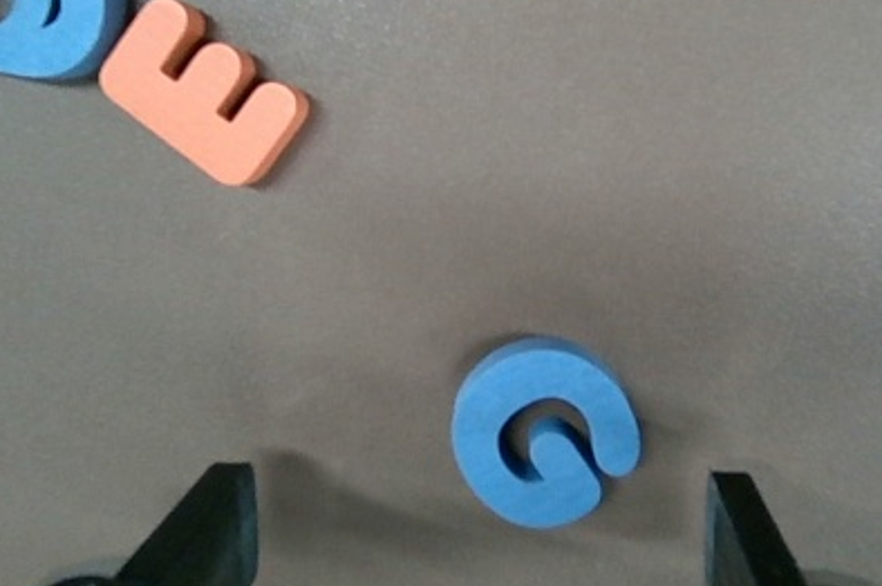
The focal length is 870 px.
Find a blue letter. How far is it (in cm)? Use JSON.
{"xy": [547, 428], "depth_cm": 15.3}
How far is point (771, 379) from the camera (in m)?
0.157
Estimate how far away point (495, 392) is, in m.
0.150
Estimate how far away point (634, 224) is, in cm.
15.5
